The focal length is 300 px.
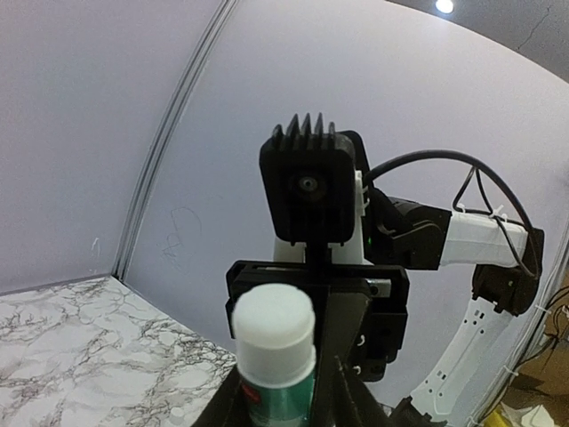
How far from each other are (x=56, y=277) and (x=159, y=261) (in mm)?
278

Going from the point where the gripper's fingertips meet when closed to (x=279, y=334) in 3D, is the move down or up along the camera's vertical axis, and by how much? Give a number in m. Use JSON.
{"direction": "up", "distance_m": 0.031}

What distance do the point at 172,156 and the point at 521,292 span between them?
0.799m

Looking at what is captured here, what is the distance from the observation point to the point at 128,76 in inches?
21.54

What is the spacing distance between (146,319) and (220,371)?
20.5cm

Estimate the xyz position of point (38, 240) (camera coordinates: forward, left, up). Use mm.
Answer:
(471, 521, -44)

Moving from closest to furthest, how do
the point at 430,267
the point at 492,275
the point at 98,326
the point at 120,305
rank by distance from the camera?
1. the point at 430,267
2. the point at 492,275
3. the point at 98,326
4. the point at 120,305

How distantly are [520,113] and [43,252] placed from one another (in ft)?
3.644

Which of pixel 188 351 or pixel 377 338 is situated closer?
pixel 377 338

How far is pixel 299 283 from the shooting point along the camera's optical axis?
0.491ft

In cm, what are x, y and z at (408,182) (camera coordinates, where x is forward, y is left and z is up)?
(59.6, -24.9, 7.7)

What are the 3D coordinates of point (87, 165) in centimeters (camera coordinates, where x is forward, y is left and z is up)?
(54.4, 43.9, 11.8)

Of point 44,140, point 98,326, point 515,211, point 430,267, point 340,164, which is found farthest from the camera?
point 515,211

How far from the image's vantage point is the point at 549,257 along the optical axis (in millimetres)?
505

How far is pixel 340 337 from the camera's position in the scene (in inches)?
4.67

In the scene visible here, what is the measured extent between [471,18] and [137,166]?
2126mm

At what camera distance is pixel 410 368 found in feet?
1.932

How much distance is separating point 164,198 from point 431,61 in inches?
29.28

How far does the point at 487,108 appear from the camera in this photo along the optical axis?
0.549 meters

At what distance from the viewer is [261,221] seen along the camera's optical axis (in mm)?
672

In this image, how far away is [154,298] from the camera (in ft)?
2.411

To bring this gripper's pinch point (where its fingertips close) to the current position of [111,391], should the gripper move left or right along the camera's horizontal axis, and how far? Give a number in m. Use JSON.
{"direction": "left", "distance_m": 0.270}

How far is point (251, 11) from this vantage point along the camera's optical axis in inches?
27.20

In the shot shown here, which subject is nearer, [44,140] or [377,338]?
[377,338]

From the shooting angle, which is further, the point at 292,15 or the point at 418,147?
the point at 292,15

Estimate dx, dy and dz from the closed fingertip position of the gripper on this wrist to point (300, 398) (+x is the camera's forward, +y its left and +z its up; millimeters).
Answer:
(-25, -2, 7)

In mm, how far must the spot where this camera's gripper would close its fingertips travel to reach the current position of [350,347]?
33
